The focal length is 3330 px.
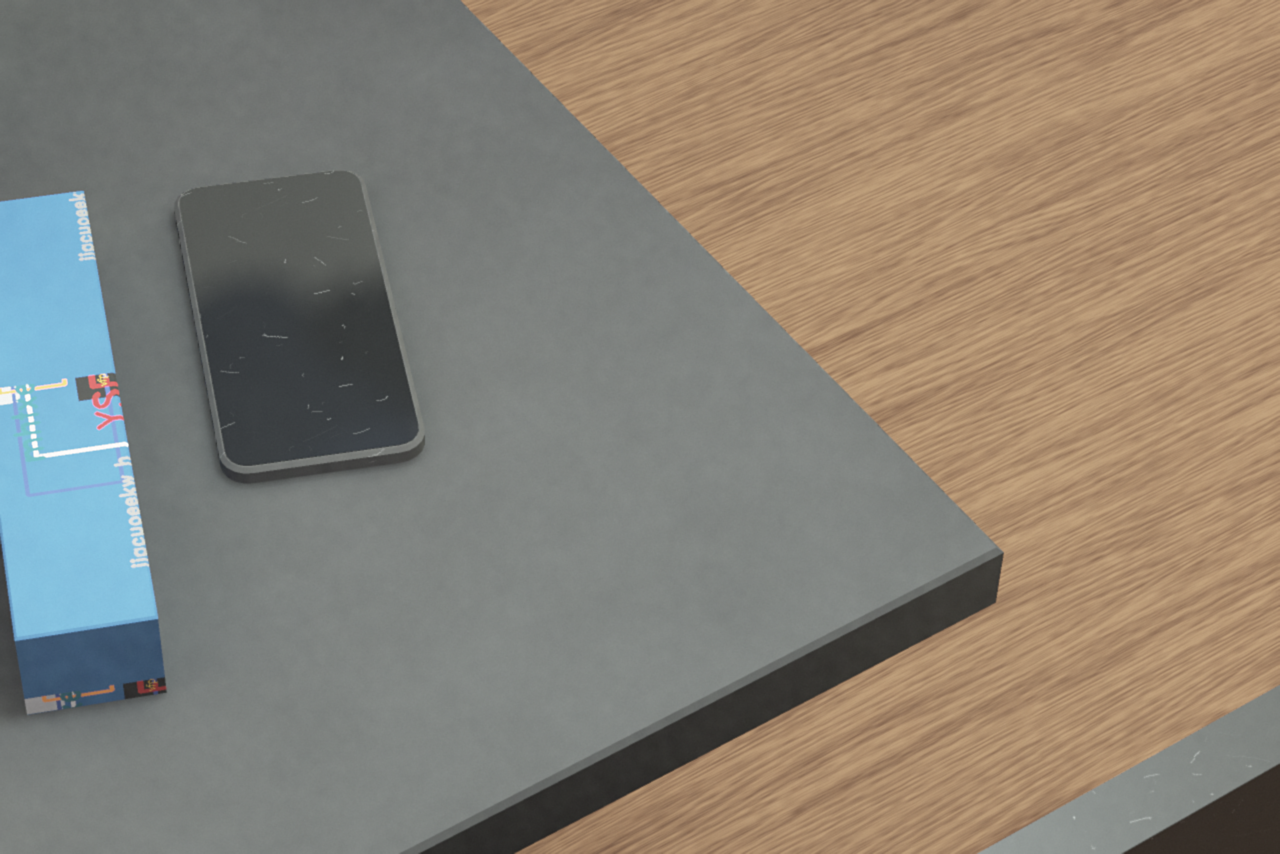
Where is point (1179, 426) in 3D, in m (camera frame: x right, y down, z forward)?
(0.362, 0.000, 2.236)

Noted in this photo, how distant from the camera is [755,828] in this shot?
1.994 metres

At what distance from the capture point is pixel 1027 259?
7.695 feet

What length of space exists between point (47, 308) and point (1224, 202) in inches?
55.41

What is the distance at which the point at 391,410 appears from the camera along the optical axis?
1.149 meters

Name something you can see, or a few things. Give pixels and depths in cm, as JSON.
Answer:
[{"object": "box", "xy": [68, 472], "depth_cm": 108.4}]

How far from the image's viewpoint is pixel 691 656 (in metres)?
1.087

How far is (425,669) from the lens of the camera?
108.0 centimetres

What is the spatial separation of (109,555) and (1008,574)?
115.6 cm

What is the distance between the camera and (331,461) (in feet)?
3.719

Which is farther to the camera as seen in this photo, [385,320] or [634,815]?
[634,815]

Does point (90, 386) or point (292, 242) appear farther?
point (292, 242)

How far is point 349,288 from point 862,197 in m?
1.230

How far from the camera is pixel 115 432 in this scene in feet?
3.598

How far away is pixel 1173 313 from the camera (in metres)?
2.312

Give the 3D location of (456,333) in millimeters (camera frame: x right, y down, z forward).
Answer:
(-65, -33, 1188)

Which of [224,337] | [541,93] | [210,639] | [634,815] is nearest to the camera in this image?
[210,639]

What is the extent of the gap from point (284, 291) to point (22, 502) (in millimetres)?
153
